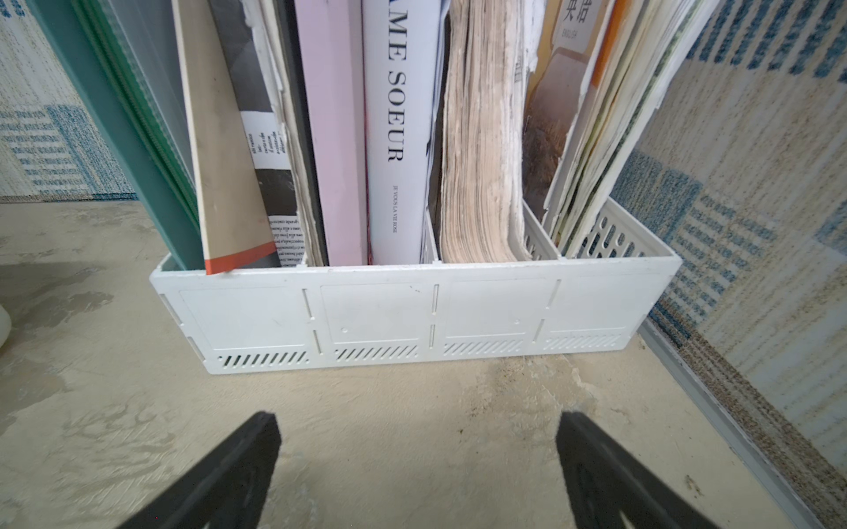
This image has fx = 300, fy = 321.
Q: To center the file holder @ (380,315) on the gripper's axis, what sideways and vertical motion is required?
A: 26 millimetres to the left / 30 millimetres down
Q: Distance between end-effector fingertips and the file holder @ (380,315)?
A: about 107 millimetres
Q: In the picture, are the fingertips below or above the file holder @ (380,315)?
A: below
